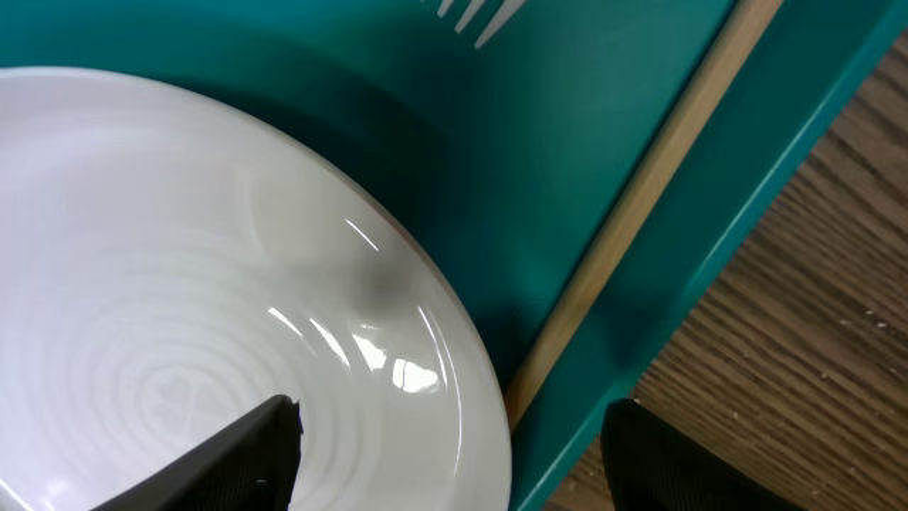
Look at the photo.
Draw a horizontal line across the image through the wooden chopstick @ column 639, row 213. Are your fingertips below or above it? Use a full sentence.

The fingertips appear below the wooden chopstick @ column 639, row 213 in the image.

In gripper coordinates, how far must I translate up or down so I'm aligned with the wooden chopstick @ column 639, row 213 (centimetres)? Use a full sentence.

For the arm to point straight at the wooden chopstick @ column 639, row 213, its up/down shift in the gripper's frame is 3.5 cm up.

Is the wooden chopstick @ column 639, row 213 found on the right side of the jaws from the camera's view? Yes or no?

yes

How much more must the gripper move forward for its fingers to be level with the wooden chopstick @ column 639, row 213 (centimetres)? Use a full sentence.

The gripper's remaining advance to be level with the wooden chopstick @ column 639, row 213 is 3.1 cm.

